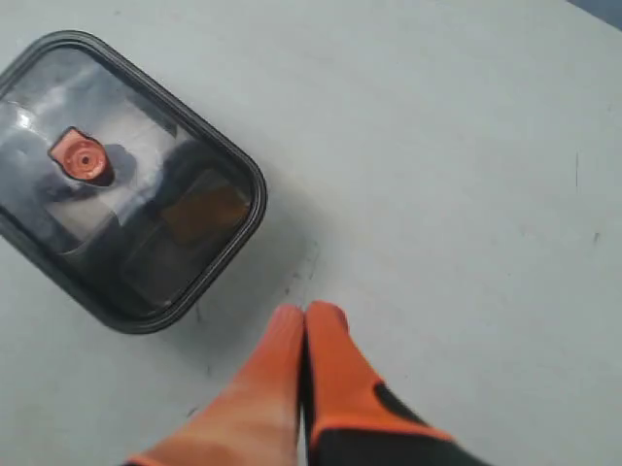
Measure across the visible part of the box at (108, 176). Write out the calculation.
Real span ≈ 14.8 cm
Opposite edges: (36, 266), (174, 96)
Span in the image = √((174 − 36)² + (266 − 96)²) = 219 px
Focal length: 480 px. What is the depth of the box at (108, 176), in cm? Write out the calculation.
Distance from the camera = focal length × real span ÷ span in the image = 480 × 14.8 ÷ 219 = 32.4 cm
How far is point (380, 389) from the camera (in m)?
0.080
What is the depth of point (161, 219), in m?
0.341
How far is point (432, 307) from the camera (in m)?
0.387
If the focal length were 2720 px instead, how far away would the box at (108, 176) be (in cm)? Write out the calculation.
Distance from the camera = focal length × real span ÷ span in the image = 2720 × 14.8 ÷ 219 = 183.8 cm
